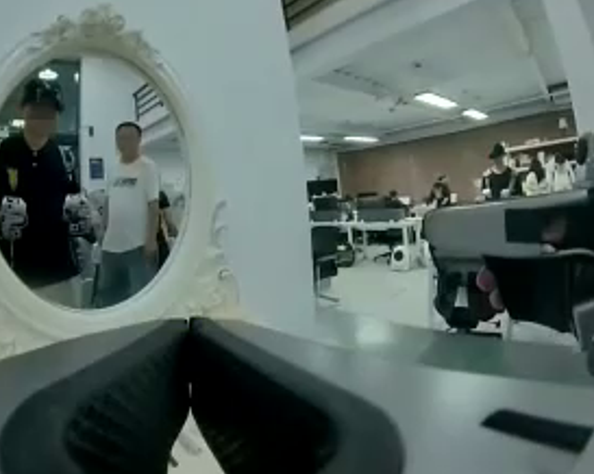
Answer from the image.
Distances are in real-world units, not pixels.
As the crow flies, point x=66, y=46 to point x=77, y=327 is 59cm.
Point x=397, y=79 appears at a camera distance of 444cm.
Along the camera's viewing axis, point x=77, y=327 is 56cm out.
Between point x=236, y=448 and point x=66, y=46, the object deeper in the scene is point x=66, y=46.
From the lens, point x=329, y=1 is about 311cm away.
